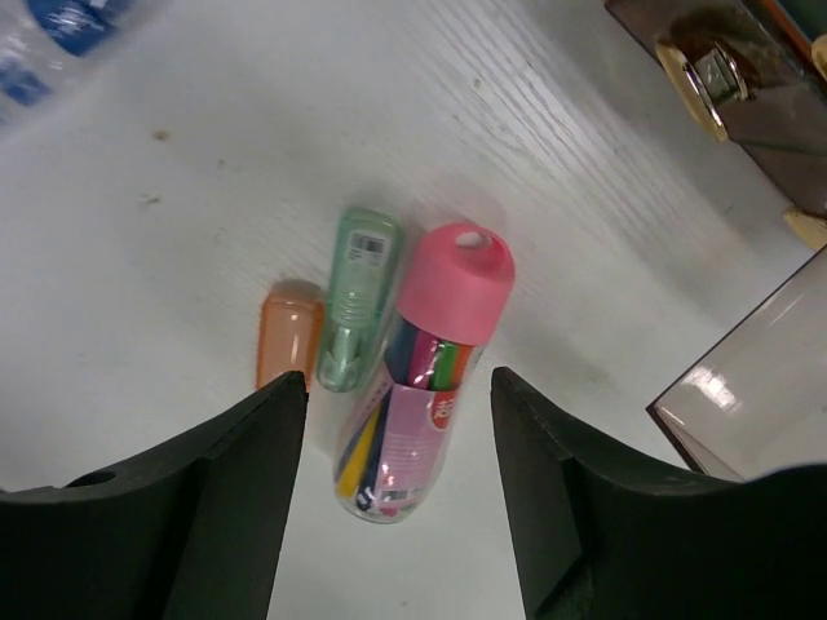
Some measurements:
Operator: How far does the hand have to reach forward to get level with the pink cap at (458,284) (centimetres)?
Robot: 4.9 centimetres.
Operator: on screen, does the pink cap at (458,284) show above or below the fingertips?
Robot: Above.
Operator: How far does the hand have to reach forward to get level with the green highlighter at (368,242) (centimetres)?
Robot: 7.6 centimetres.
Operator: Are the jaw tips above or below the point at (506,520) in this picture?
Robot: Above.
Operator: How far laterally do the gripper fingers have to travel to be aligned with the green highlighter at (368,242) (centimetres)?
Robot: Left by 1.4 centimetres.
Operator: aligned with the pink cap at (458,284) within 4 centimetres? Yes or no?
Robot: Yes.
